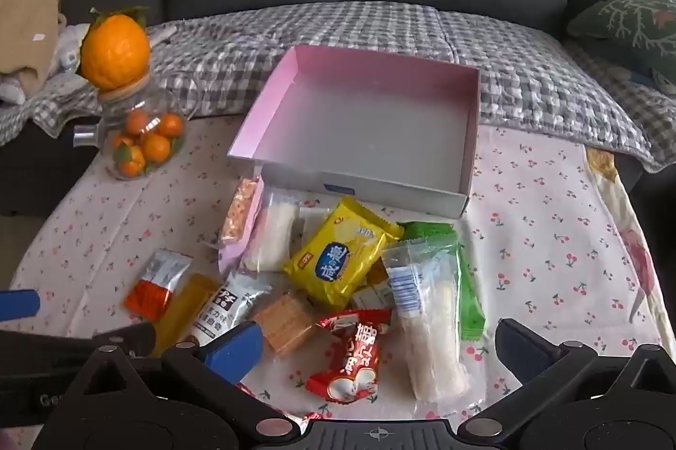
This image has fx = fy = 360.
Q1. Is the strip of image to the left of the green packet at (471, 315) narrower than the strip to its right?
A1. no

Q2. Tapping the green packet at (471, 315) on its left side as the camera sees it: will that move the green packet at (471, 315) away from the yellow chip packet at (332, 263)?
A2. yes

